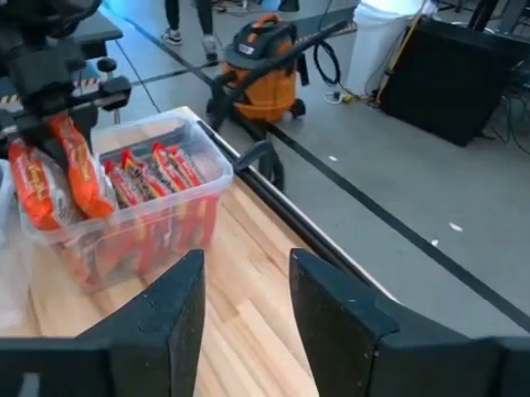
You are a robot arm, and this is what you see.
Query: What is the separation between the fingertips and the bin at (148, 229)? Answer in a sentence.
Result: The bin at (148, 229) is located 369 mm from the end effector's fingertips.
